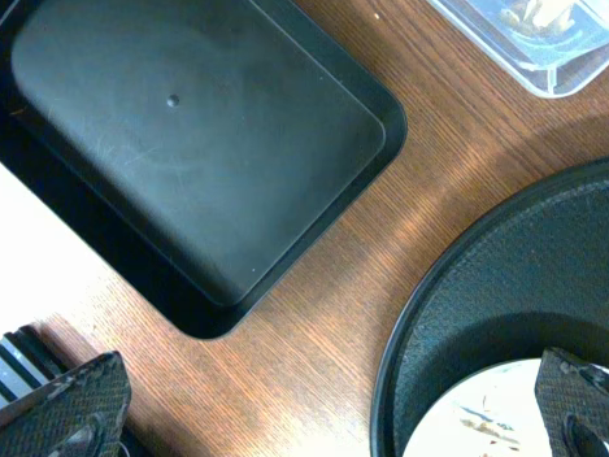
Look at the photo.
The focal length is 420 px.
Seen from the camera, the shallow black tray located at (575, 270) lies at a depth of 27.2 centimeters.
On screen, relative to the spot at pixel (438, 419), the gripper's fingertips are higher.
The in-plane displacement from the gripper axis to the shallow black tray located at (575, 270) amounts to 15.6 centimeters right and 7.5 centimeters down.
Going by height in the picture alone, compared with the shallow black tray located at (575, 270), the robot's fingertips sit lower.
